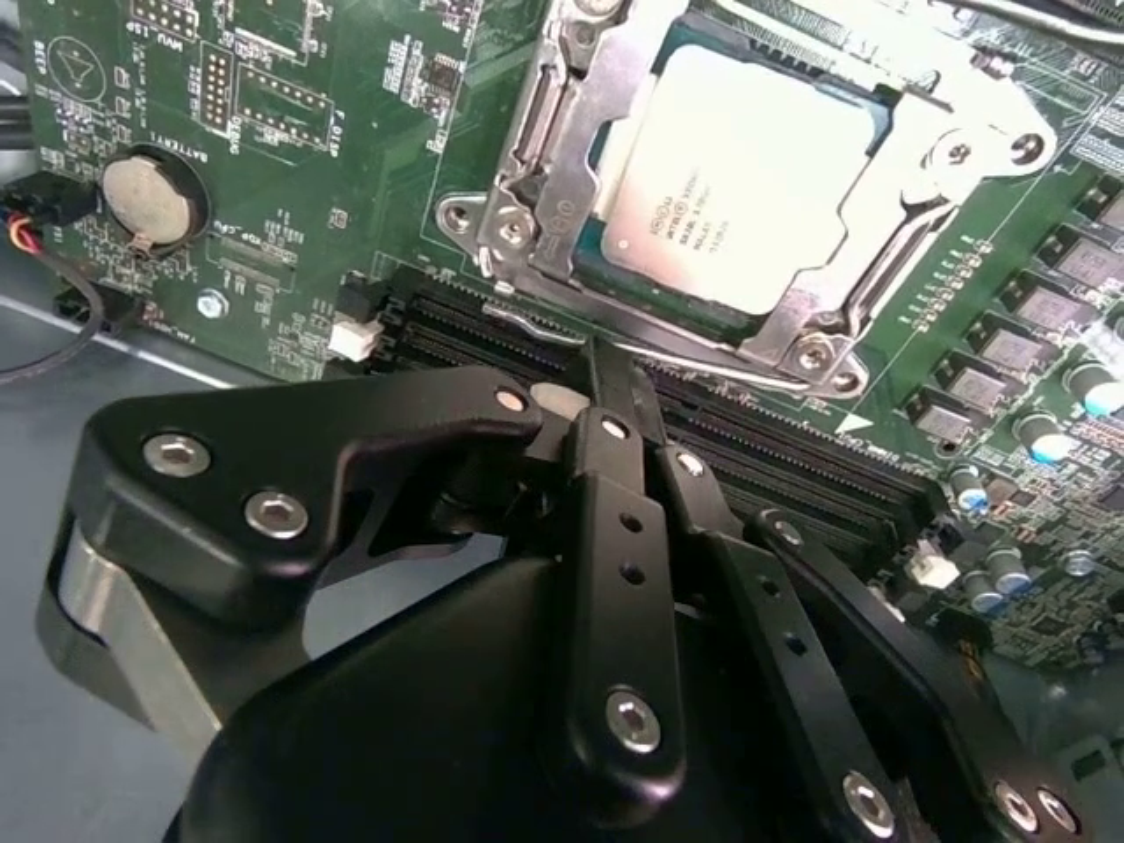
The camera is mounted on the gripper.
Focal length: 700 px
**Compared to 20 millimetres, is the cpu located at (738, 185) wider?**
Yes

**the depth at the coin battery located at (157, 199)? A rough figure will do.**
15 centimetres

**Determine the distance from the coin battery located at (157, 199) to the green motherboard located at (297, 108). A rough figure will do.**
4 centimetres

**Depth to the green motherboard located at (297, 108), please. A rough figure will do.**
14 centimetres

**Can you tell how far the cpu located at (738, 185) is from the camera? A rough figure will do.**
13 centimetres

